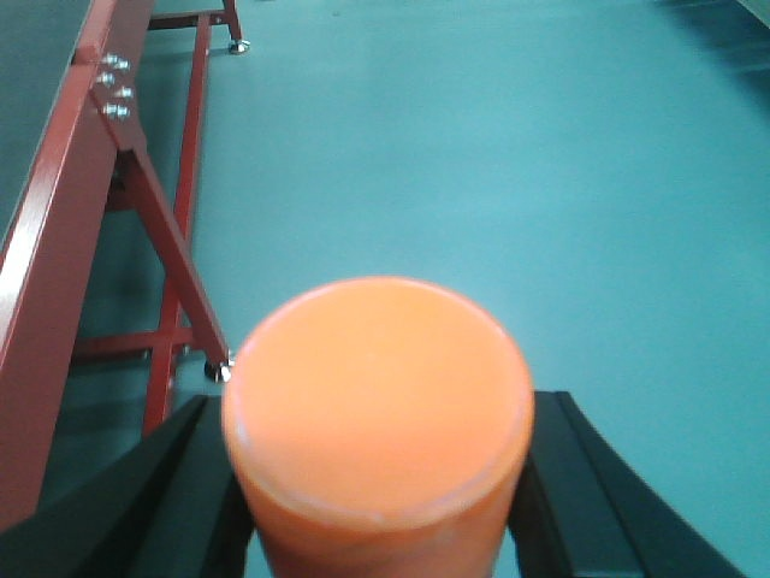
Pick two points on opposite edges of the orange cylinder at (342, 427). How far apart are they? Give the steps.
True size ≈ 4.9 cm
Edge pixels: (224, 427), (531, 427)
Size in the image = 531 − 224 = 307 px
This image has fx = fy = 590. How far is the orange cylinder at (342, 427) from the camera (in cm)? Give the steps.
Depth = focal length × true size ÷ size in the image = 590 × 4.9 ÷ 307 = 9.4 cm
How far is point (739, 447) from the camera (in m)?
1.145
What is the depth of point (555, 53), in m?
2.045
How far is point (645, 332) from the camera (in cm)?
131.3
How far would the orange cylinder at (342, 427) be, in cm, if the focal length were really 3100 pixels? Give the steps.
Depth = focal length × true size ÷ size in the image = 3100 × 4.9 ÷ 307 = 49.5 cm
